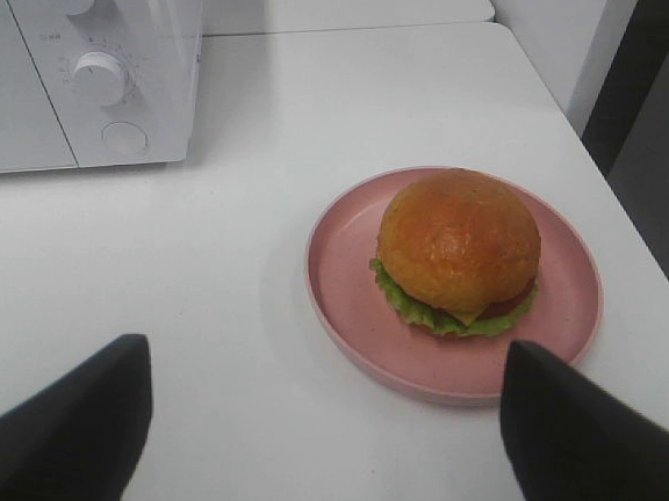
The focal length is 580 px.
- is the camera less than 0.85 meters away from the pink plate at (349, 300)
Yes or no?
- Yes.
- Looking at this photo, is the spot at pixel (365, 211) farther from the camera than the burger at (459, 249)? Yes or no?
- Yes.
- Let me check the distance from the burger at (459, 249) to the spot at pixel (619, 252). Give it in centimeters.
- 19.3 centimeters.
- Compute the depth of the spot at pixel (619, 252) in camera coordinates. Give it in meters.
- 0.445 meters.
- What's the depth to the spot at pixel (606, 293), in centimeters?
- 42.1 centimeters.
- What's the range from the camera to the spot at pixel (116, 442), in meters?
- 0.090 meters.
